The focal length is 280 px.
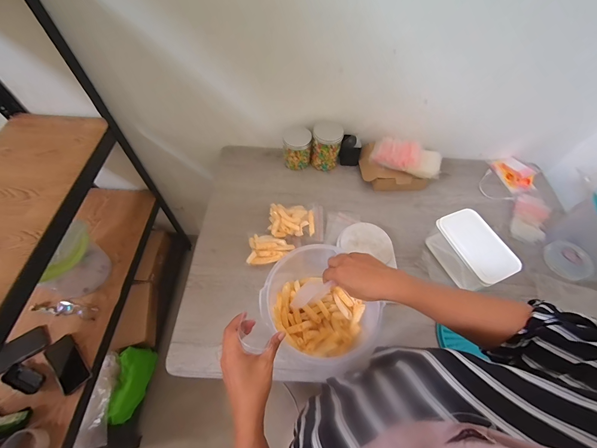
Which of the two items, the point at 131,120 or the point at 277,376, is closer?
the point at 277,376

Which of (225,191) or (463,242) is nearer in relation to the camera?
(463,242)

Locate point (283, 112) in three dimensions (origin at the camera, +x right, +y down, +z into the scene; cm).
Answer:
(-4.6, -33.6, 84.4)

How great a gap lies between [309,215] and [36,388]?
3.022ft

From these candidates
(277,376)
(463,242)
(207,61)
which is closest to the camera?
(277,376)

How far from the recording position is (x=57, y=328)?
0.879 meters

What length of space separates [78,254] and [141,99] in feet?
1.631

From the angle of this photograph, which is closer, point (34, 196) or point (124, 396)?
point (34, 196)

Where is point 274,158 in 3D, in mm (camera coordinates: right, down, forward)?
(-79, -217, 928)

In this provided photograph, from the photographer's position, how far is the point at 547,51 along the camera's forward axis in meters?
0.559

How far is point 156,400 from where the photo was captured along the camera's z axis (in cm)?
115.7

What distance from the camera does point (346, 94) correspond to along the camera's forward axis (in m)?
0.783

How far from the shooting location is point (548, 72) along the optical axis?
23.36 inches

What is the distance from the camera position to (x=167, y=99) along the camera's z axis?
809 mm

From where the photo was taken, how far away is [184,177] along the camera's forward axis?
3.640 feet

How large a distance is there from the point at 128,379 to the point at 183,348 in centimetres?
64.0

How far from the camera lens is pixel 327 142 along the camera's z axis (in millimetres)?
820

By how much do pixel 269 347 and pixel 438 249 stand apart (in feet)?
1.824

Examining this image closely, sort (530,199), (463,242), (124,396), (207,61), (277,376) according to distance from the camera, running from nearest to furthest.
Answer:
(277,376) → (463,242) → (207,61) → (530,199) → (124,396)

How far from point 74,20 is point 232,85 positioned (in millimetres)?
365

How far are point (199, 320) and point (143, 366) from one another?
65.8cm

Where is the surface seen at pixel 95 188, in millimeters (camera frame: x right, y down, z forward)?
(-826, -145, 1141)

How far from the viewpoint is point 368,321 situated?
1.835ft
